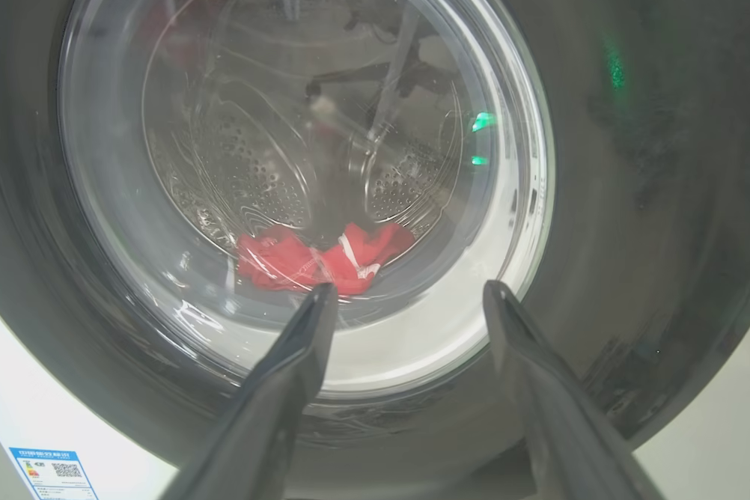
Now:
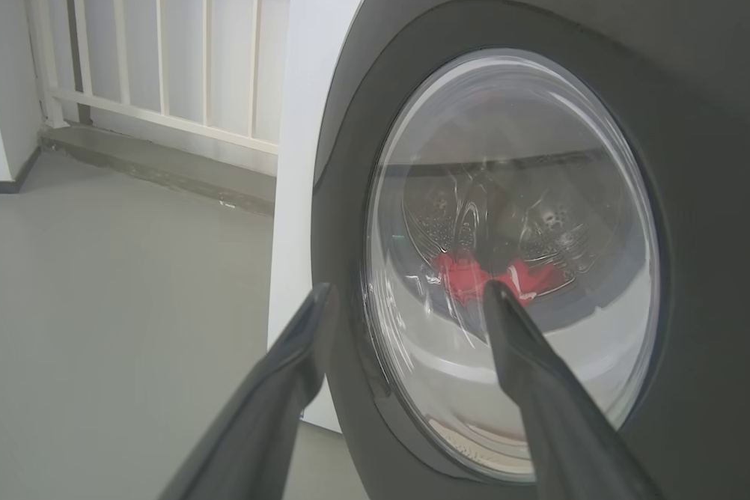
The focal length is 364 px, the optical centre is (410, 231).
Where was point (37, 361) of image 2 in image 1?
out of view
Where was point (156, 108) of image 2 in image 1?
out of view
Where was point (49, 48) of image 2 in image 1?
out of view
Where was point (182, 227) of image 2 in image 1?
out of view
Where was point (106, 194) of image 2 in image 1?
out of view
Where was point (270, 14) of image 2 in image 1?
out of view
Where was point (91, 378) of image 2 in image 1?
out of view
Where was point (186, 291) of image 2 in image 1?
out of view
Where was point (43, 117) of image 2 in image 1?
out of view
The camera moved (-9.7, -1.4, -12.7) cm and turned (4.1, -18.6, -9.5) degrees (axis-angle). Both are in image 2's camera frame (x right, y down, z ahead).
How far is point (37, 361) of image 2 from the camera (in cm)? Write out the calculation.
Match in image 1: out of view, so can't triangulate
Estimated depth: about 58.6 cm
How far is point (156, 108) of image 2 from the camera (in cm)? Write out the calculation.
Match in image 1: out of view, so can't triangulate
Estimated depth: about 108.4 cm
